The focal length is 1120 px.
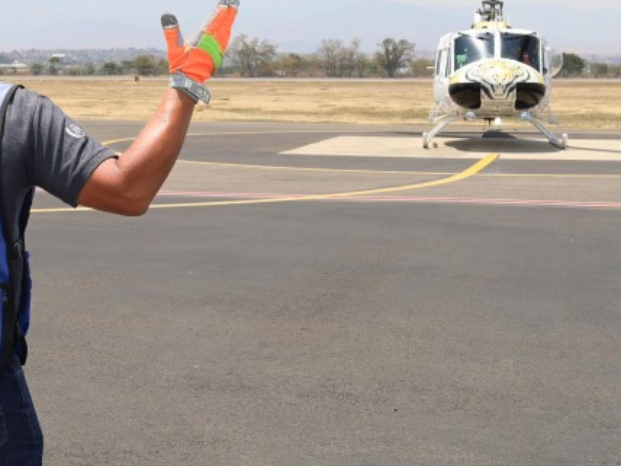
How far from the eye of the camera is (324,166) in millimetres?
21656

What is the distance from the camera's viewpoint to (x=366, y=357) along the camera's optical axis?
24.8ft

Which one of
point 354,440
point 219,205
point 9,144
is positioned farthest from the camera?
point 219,205

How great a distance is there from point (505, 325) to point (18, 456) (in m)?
6.05

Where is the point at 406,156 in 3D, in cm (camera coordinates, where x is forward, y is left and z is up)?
(2401, -206, 165)

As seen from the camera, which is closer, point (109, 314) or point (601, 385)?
point (601, 385)

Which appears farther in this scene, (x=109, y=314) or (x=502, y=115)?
(x=502, y=115)

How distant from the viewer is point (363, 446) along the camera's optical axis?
5854 mm

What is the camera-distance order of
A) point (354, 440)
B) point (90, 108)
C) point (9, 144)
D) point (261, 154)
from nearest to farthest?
point (9, 144) < point (354, 440) < point (261, 154) < point (90, 108)

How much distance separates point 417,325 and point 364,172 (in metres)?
12.3

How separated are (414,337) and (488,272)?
2.80m

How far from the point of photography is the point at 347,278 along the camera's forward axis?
10374 millimetres

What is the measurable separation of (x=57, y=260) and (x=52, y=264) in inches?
9.9

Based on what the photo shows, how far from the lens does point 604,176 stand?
65.9 ft

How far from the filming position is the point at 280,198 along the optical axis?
1658cm

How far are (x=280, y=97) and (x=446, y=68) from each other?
35407 millimetres

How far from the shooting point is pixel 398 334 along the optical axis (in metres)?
8.20

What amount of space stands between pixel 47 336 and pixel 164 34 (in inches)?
215

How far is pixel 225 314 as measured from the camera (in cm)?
882

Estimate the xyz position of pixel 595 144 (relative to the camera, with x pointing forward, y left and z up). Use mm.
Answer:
(27406, -6909, 2159)

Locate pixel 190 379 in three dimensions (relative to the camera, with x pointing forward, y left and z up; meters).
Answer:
(6.99, 0.75, -0.91)

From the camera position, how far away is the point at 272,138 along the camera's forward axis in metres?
28.7
